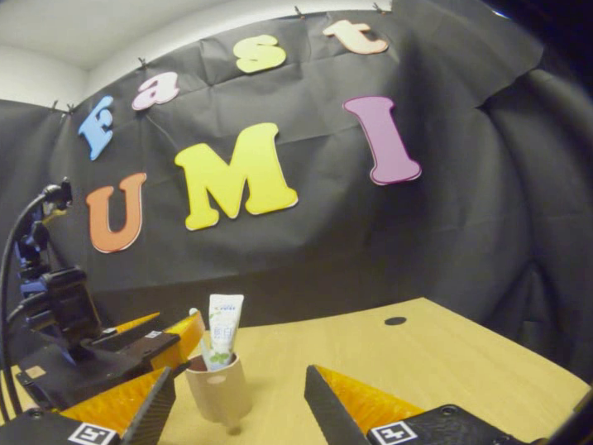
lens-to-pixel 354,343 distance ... 18.4in
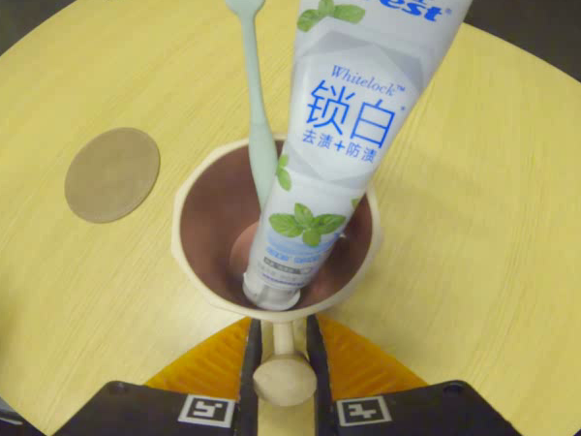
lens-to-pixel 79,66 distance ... 11.6in
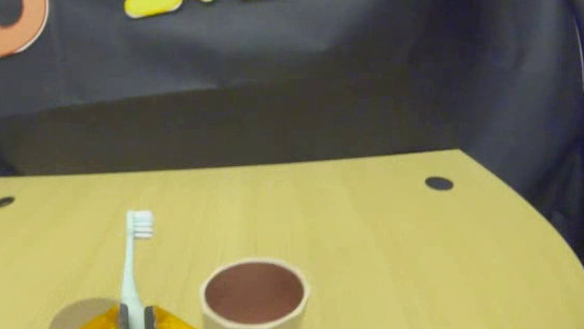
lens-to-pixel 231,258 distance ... 15.7in
